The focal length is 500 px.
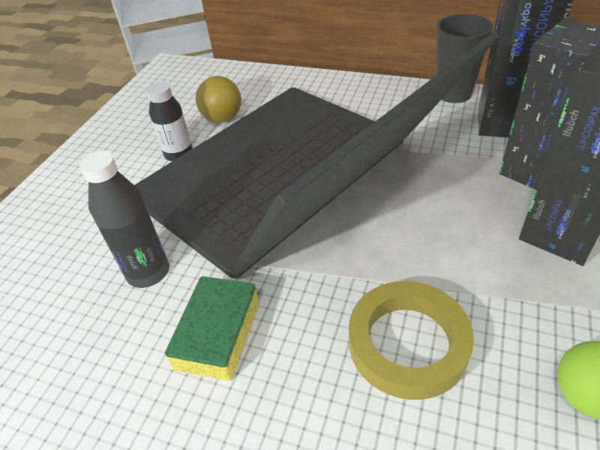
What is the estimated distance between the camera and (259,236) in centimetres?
42.8

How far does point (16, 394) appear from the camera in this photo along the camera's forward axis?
18.40 inches

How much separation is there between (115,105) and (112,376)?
501mm

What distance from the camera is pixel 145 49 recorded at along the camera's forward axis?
1.979 metres

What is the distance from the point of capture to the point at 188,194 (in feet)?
2.066

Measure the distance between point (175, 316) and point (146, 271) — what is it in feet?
0.190

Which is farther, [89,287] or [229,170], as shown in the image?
[229,170]

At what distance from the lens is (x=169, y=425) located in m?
0.435

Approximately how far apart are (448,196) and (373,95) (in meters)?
0.251

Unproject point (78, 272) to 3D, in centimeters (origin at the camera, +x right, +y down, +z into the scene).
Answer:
(-25.3, 5.4, 56.8)

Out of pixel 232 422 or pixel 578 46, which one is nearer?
pixel 232 422

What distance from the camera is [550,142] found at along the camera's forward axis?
1.813 ft

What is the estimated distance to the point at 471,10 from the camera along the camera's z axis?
90.1 centimetres

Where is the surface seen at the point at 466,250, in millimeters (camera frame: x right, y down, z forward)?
(182, 27, 544)

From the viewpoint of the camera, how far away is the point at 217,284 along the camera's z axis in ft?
1.640

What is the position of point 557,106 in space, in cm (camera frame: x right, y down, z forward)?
(27.0, -12.5, 52.3)

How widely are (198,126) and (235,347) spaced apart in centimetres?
40.8

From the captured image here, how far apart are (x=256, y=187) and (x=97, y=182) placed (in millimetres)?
220

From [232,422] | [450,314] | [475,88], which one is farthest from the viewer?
[475,88]

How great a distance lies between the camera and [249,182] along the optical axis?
63.5 cm

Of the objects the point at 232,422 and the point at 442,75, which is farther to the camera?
the point at 442,75

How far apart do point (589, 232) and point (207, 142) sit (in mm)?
483

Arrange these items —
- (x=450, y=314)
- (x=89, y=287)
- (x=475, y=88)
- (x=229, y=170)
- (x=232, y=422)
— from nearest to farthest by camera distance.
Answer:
1. (x=232, y=422)
2. (x=450, y=314)
3. (x=89, y=287)
4. (x=229, y=170)
5. (x=475, y=88)
